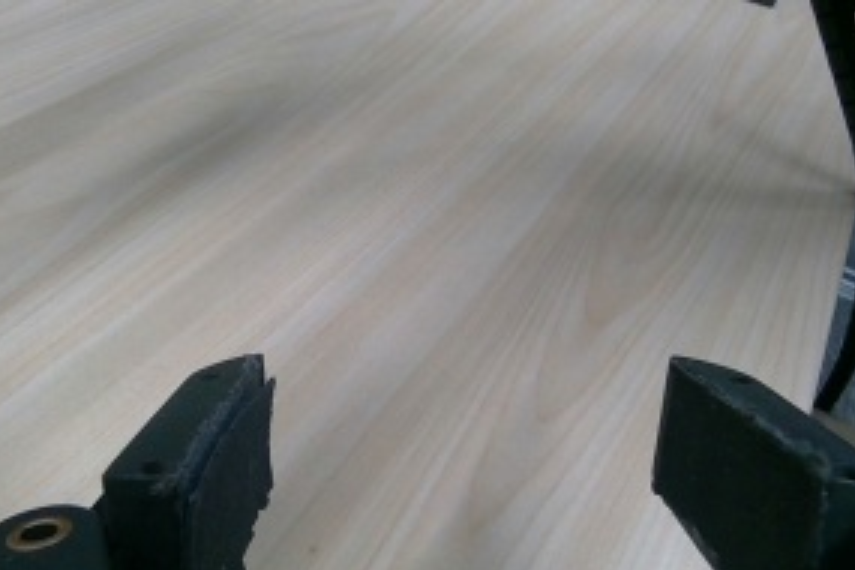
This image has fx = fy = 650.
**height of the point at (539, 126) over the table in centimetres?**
It's 0.0 centimeters up.

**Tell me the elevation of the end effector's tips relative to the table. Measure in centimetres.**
The tips are 5.9 centimeters up.

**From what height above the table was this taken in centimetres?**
It's 15.1 centimeters up.

